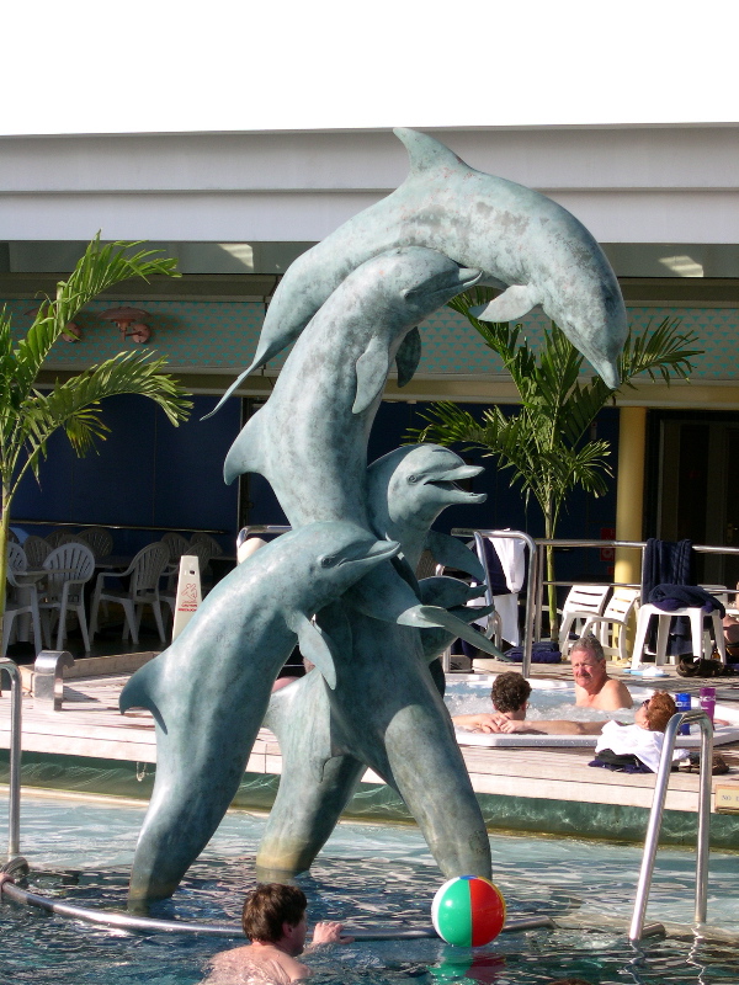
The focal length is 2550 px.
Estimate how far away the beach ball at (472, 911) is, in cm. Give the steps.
Opposite edges: (430, 911), (505, 911)
Actual size ≈ 25.3 cm
Size in the image = 505 - 430 = 75 px
Distance = focal length × actual size / size in the image = 2550 × 25.3 / 75 = 860.2 cm
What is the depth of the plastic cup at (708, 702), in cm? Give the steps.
Opposite edges: (713, 687), (711, 723)
Actual size ≈ 19.1 cm
Size in the image = √((713 - 711)² + (723 - 687)²) = 36 px
Distance = focal length × actual size / size in the image = 2550 × 19.1 / 36 = 1352.9 cm
